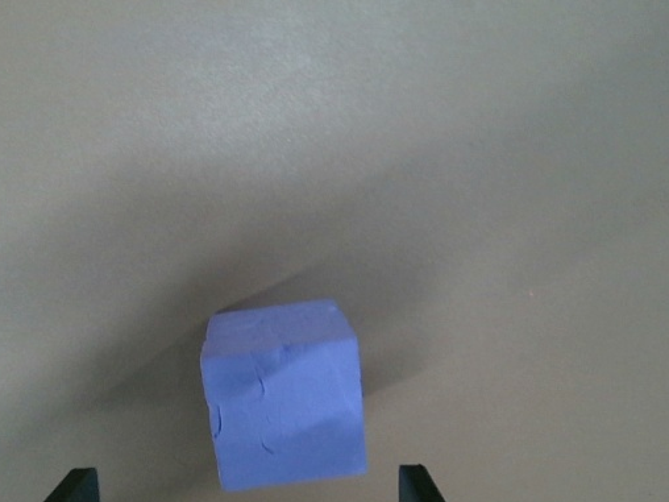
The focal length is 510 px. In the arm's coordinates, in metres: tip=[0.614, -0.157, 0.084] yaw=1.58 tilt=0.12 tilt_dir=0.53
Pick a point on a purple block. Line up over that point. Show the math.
Purple block: pixel (278, 364)
Going straight down, the gripper lands at: (249, 429)
Gap right in the image: about 0.011 m
Gap up in the image: about 0.026 m
Image right, in the arm's axes = (cos(yaw), sin(yaw)) = (cos(1.58), sin(1.58)) = (-0.009, 1.000)
Image up, in the arm's axes = (-sin(yaw), cos(yaw)) = (-1.000, -0.009)
Move = gap right * image right + gap up * image up = 0.011 * (-0.009, 1.000) + 0.026 * (-1.000, -0.009) = (-0.026, 0.011) m
Goal = tip + move = (0.614, -0.157) + (-0.026, 0.011) = (0.588, -0.146) m
Distance to move = sqrt((-0.026)^2 + 0.011^2) = 0.028 m
Lined up to begin with (within 0.02 m)? 0.028 >= 0.02, so no
